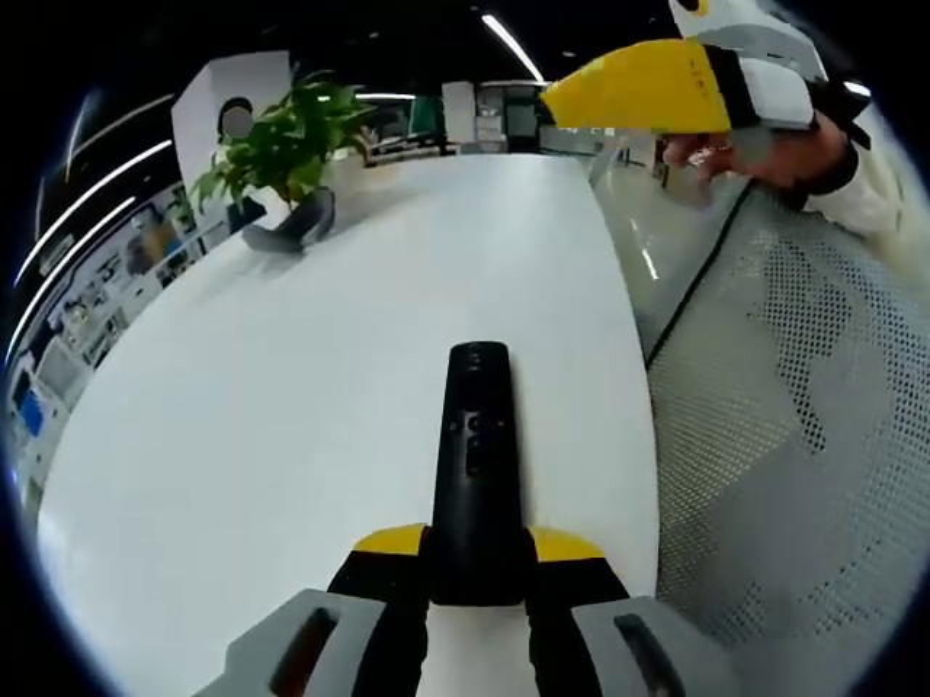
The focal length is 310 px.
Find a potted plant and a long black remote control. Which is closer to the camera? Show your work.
Potted plant: pixel (288, 145), depth ≈ 32.8 cm
Long black remote control: pixel (480, 552), depth ≈ 9.8 cm
Compare the depths: 9.8 < 32.8
Closer to the camera: long black remote control
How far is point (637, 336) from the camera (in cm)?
21.5
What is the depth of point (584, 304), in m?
0.25
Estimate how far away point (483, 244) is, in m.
0.35
